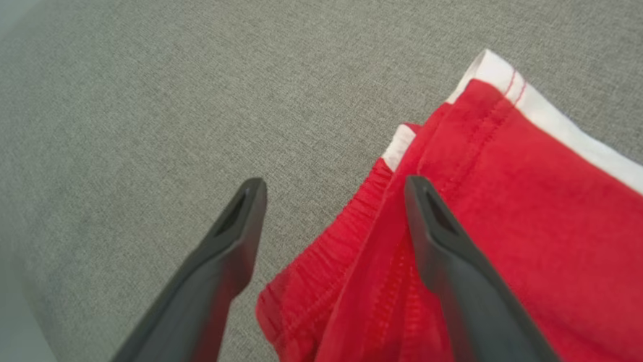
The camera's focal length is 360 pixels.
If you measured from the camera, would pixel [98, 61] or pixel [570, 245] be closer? Pixel [570, 245].
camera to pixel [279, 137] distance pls 7.5 inches.
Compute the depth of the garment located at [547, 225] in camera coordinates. 5.7 inches.
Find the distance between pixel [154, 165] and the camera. 8.0 inches.
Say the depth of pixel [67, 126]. 9.3 inches.
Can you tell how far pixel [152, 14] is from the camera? 10.2 inches.
